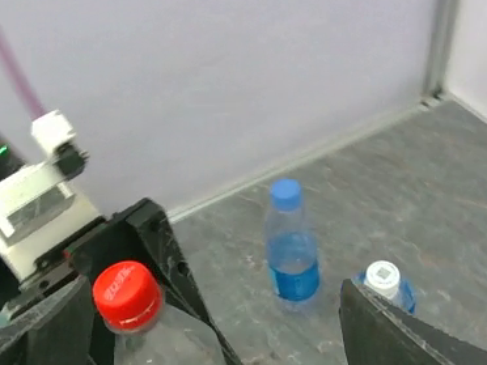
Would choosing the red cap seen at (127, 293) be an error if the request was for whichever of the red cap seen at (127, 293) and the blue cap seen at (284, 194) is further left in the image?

No

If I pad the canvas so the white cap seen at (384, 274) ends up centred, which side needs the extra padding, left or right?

Right

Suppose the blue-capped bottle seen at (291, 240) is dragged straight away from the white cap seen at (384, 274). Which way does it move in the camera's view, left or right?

Left

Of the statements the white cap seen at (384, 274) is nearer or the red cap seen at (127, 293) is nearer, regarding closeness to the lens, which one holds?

The red cap is nearer

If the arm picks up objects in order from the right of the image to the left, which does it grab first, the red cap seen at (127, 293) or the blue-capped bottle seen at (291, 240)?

The blue-capped bottle

